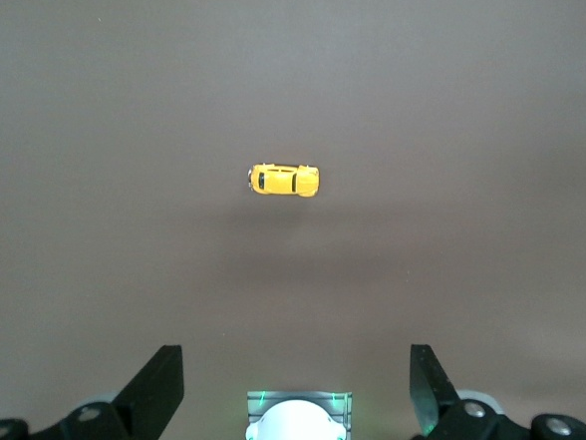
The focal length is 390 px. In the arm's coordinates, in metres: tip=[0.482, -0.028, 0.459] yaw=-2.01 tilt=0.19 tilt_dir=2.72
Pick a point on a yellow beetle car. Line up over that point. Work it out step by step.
Yellow beetle car: pixel (280, 180)
Spot straight below the gripper: (313, 162)
Gap right in the image ≈ -0.051 m
Gap up in the image ≈ -0.019 m
Image right, in the arm's axes = (cos(yaw), sin(yaw)) = (cos(-2.01), sin(-2.01)) = (-0.425, -0.905)
Image up, in the arm's axes = (-sin(yaw), cos(yaw)) = (0.905, -0.425)
Move = gap right × image right + gap up × image up = -0.051 × (-0.425, -0.905) + (-0.019) × (0.905, -0.425) = (0.004, 0.054) m
Goal = tip + move = (0.482, -0.028) + (0.004, 0.054) = (0.486, 0.026) m
Length of the move = √(0.004² + 0.054²) = 0.054 m
Lined up before moving (within 0.02 m)? 0.054 ≥ 0.02, so no
